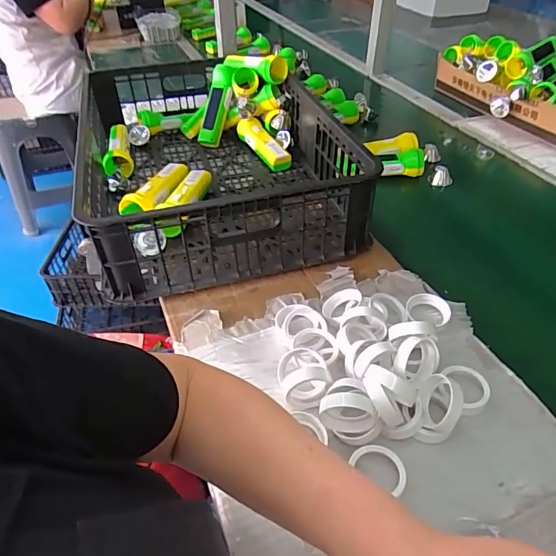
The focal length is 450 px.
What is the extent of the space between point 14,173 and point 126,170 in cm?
84.9

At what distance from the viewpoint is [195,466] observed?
0.33m

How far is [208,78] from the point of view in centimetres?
82.0

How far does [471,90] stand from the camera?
92.1 cm

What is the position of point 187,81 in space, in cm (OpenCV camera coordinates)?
(-17.0, -36.9, 84.4)

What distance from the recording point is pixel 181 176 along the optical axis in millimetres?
734

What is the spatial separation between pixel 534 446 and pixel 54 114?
4.533 ft

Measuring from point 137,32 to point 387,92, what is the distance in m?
0.65

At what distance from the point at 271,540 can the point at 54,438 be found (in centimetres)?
24.7

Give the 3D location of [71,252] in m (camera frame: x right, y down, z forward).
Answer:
(-0.625, -0.078, 1.364)

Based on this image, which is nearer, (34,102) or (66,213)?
(34,102)

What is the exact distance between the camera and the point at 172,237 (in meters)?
0.66

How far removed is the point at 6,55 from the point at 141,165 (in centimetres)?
62.6

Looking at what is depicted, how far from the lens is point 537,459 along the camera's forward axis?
41.6 cm

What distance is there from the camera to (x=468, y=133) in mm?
902

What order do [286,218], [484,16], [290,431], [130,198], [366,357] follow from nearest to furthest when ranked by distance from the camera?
[290,431]
[366,357]
[130,198]
[286,218]
[484,16]

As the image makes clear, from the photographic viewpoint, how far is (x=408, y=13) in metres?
2.29

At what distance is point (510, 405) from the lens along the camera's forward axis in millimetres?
458

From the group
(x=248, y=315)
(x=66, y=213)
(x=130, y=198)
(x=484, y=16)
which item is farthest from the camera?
(x=484, y=16)

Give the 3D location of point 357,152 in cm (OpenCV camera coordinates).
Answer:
(11.0, -17.4, 62.3)

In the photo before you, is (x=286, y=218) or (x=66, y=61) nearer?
(x=286, y=218)

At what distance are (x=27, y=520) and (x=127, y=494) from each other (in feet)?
0.18

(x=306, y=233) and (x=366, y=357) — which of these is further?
(x=306, y=233)
